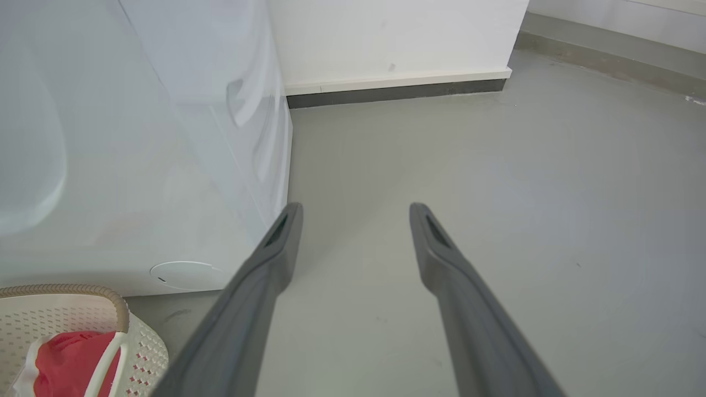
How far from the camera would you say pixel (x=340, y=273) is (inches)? Depth: 19.5 in.
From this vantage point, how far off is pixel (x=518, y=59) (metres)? 1.010 m.
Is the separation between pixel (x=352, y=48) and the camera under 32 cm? No
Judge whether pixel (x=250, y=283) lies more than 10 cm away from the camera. No
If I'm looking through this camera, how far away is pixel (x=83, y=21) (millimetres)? Depth: 150 mm.
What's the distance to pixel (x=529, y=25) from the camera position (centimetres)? Depth: 109.4 cm.
